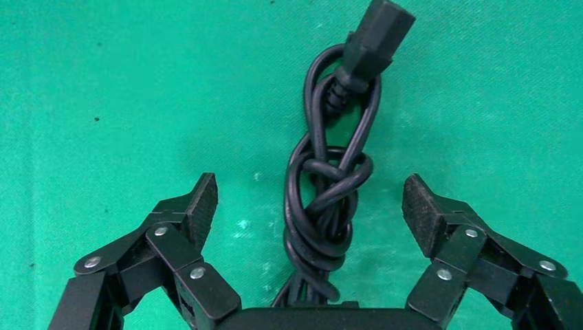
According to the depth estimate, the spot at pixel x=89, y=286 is eight centimetres from the camera.
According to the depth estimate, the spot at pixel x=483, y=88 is sixteen centimetres from the camera.
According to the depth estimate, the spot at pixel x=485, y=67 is sixteen centimetres from the camera.
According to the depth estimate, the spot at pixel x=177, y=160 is eighteen centimetres from the camera.
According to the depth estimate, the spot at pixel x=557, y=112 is sixteen centimetres from the camera.
